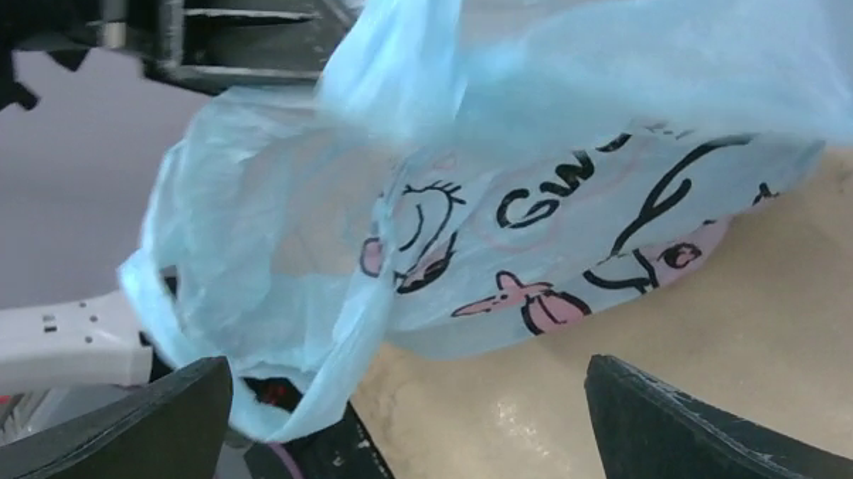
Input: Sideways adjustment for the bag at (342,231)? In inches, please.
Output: I'd say 1.3 in to the left.
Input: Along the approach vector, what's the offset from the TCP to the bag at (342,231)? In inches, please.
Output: That'd be 5.1 in.
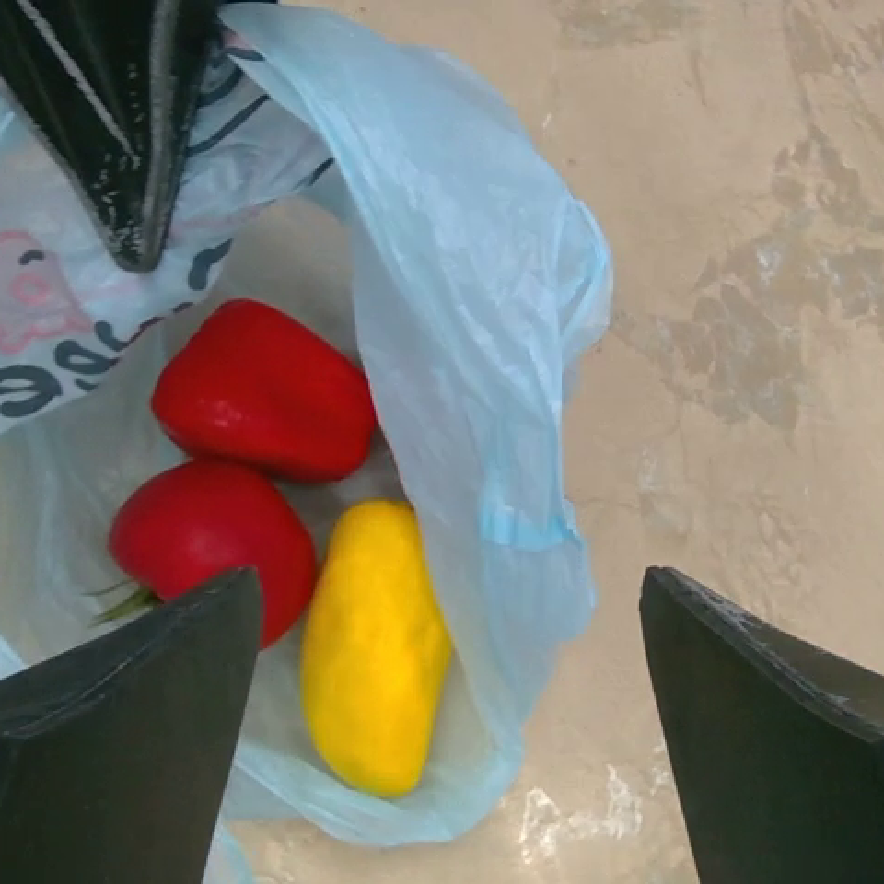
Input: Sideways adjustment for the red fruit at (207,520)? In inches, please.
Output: I'd say 3.6 in to the left.
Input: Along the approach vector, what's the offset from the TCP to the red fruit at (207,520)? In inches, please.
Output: That'd be 4.1 in.
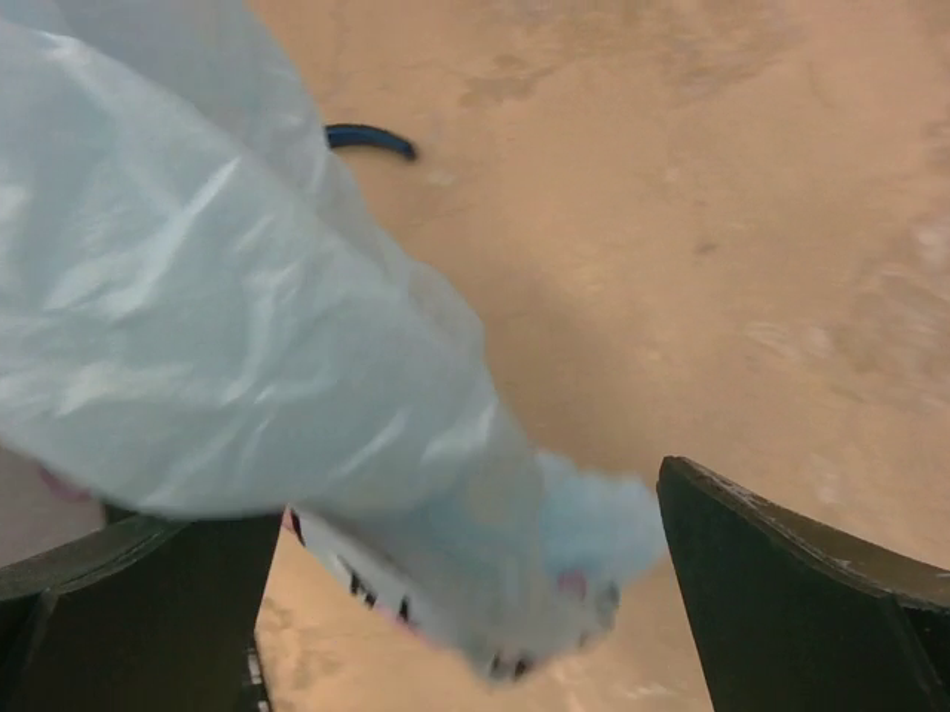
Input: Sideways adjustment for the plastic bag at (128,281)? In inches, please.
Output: I'd say 1.7 in to the left.
